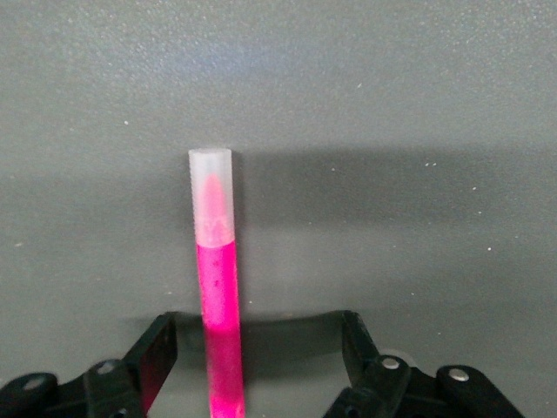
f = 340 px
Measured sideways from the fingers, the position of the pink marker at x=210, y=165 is 0.6 in left.
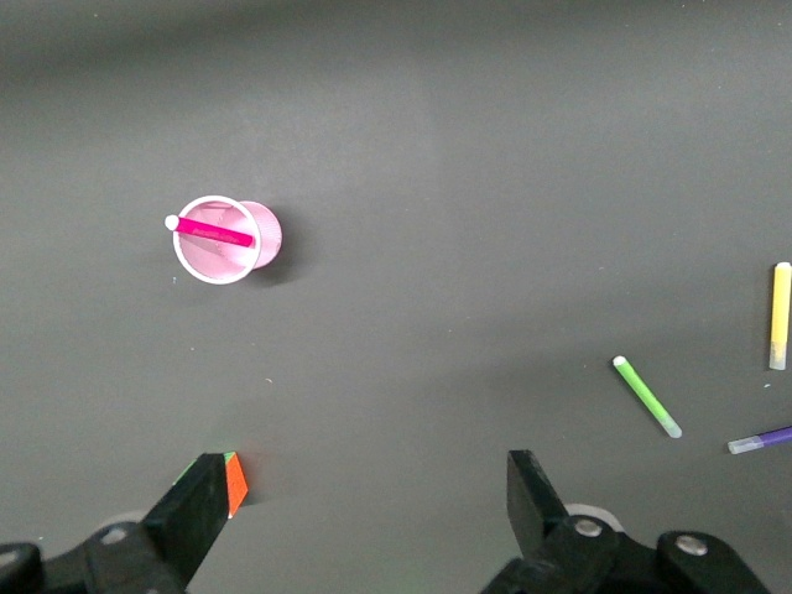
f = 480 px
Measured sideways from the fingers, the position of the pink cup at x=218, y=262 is 7.8 in left.
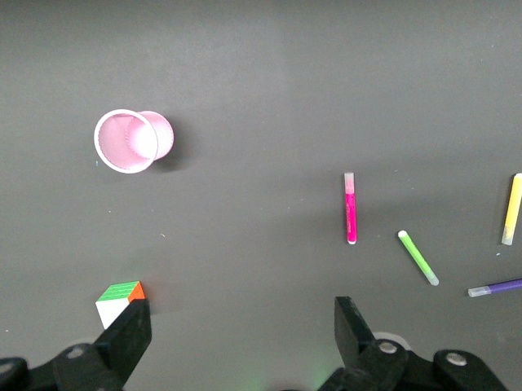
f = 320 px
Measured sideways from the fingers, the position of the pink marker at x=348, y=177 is 6.2 in right.
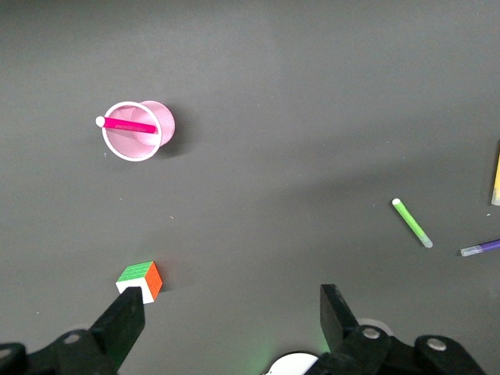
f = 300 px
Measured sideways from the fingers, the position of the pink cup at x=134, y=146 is 7.6 in left.
